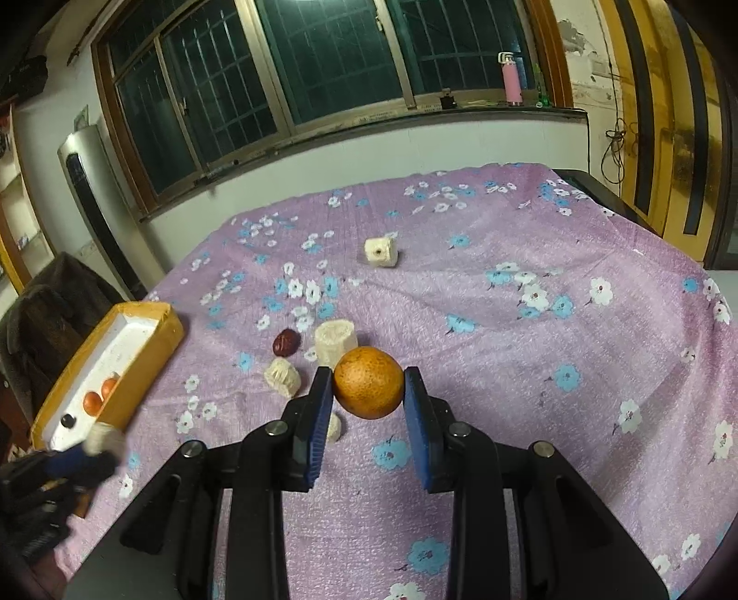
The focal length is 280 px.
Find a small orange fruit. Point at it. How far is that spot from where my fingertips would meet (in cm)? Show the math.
Where the fingertips would meet: pixel (368, 382), depth ≈ 12.9 cm
Small orange fruit: pixel (367, 378), depth ≈ 11.1 cm
Ahead = object depth − fingertip depth = 11.1 − 12.9 = -1.8 cm
Right of the fingertips ≈ 0.0 cm
Down from the fingertips ≈ -0.7 cm
Distance = √(ahead² + right² + down²) = √((-1.8)² + 0.0² + (-0.7)²) = 1.9 cm
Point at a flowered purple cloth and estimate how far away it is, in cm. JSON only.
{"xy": [554, 321], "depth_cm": 18.6}
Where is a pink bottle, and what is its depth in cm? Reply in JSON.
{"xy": [513, 94], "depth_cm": 75.6}
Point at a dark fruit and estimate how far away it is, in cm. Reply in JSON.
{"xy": [285, 345], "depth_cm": 23.4}
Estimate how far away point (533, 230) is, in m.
0.267
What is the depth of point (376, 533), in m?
0.115
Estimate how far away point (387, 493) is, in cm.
13.3
